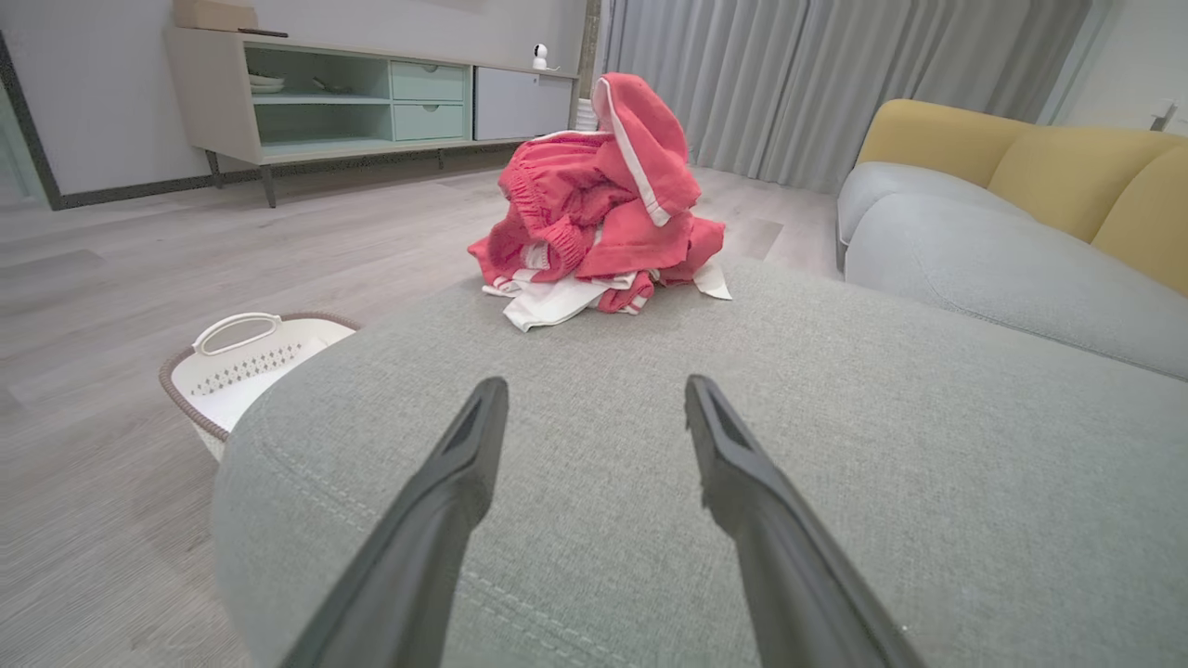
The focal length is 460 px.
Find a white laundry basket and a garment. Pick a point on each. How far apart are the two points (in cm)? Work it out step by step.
White laundry basket: at (216, 378), depth ≈ 63.1 cm
Garment: at (600, 225), depth ≈ 33.8 cm
Difference in the image plane ≈ 55.9 cm
Depth difference = 63.1 − 33.8 = 29.3 cm
Distance = √(difference in the image plane² + depth difference²) = √(55.9² + 29.3²) = 63.1 cm
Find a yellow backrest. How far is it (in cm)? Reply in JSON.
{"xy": [1065, 170], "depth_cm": 149.8}
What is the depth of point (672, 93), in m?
3.504
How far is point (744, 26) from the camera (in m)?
3.148
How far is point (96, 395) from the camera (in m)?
0.692
